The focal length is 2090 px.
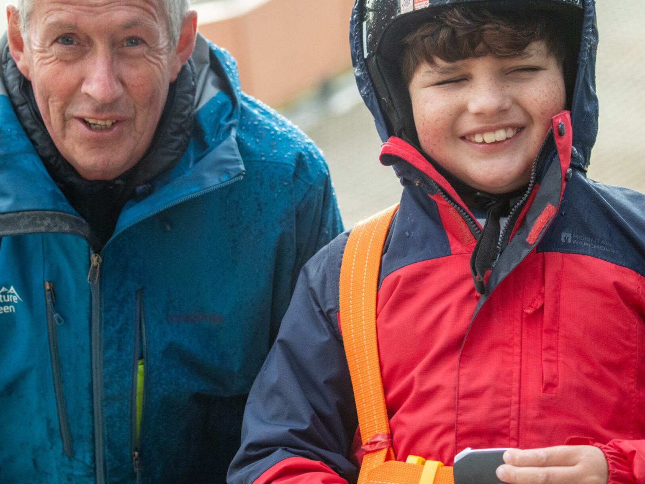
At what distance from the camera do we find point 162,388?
5.20m

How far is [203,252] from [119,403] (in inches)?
17.2

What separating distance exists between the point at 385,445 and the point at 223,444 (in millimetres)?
1458

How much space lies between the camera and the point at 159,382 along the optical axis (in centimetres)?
518

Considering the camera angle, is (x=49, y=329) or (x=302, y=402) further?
(x=49, y=329)

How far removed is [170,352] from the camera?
520cm

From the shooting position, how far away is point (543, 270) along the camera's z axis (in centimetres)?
406

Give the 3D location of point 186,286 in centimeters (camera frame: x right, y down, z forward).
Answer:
(-34, 11, 522)

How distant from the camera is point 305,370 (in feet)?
14.2

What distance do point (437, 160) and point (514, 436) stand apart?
2.29ft

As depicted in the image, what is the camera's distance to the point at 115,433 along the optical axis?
16.9 feet

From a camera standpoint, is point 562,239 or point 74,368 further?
point 74,368

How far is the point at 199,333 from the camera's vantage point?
207 inches

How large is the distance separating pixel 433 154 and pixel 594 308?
0.57m

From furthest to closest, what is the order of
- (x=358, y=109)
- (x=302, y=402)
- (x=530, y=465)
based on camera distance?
(x=358, y=109) > (x=302, y=402) > (x=530, y=465)

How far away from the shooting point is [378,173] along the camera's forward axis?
14.6m

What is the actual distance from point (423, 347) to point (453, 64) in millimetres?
572

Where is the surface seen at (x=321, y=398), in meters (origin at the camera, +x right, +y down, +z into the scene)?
(0.00, 0.32, 4.32)

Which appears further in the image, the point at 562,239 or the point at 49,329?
the point at 49,329

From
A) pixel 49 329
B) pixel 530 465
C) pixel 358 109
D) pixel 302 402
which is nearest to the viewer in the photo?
pixel 530 465

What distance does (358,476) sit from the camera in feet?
13.9

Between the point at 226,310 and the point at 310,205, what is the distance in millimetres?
393

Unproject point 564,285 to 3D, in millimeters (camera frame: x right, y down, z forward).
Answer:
(464, 83, 4004)
